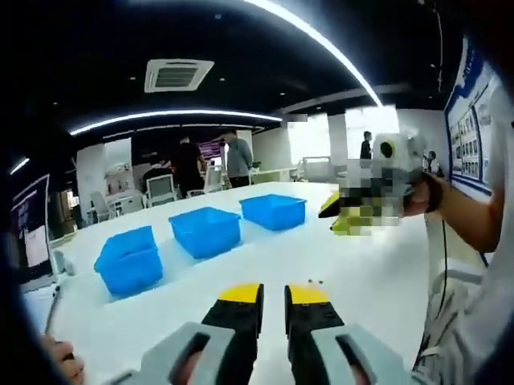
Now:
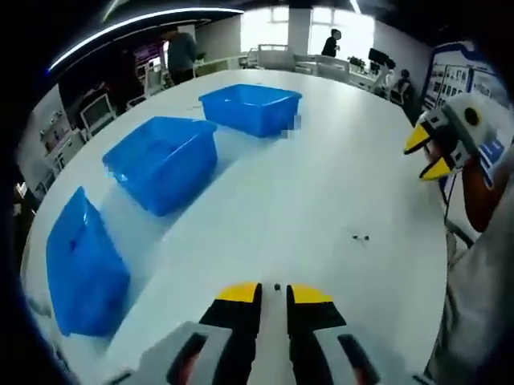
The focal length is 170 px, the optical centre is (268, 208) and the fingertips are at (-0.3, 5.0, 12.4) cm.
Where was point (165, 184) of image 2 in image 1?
[203, 239]
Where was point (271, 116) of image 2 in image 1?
[282, 215]
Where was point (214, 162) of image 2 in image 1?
[238, 238]
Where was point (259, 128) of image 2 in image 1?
[272, 223]
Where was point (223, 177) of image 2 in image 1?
[240, 247]
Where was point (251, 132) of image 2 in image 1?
[267, 227]
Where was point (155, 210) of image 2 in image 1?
[193, 253]
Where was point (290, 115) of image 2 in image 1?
[299, 217]
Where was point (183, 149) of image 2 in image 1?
[218, 222]
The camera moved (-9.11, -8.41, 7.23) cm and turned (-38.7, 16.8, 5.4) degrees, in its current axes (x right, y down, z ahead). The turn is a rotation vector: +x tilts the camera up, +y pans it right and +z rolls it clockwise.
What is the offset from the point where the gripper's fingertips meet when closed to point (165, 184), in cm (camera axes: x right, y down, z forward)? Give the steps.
Same point in image 1: (203, 239)
Lens distortion: too large to triangulate
Depth by eye ≈ 14.2 cm
Right of the camera ≈ -10.0 cm
Down from the camera ≈ -2.3 cm
Offset = (right, down, depth) - fingertips = (-10.0, -2.3, 14.2) - (-0.3, 5.0, 12.4) = (-9.7, -7.3, 1.8) cm
Would the fingertips close on that exact spot? no
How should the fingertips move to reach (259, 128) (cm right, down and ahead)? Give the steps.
Same point in image 1: (272, 223)
Lens distortion: small
With the camera's turn undone = (272, 223) rotated by (38.7, -16.8, -5.4) degrees = (210, 94)
Parallax in x = 210 - 259 = -49 px
Pixels from centre = 210 - 268 = -58 px
Depth = (focal length × move right - pixels from centre × move ahead) / parallax = (170 × (-9.11) - (-58) × 7.23) / (-49) = (-1548.7 - (-419.34)) / (-49) = -1129.36 / (-49) = 23.0 cm
Right of the camera ≈ -1.3 cm
Down from the camera ≈ -11.7 cm
Offset = (right, down, depth) - fingertips = (-1.3, -11.7, 23.0) - (-0.3, 5.0, 12.4) = (-1.0, -16.7, 10.6) cm
Would the fingertips close on that exact spot? no
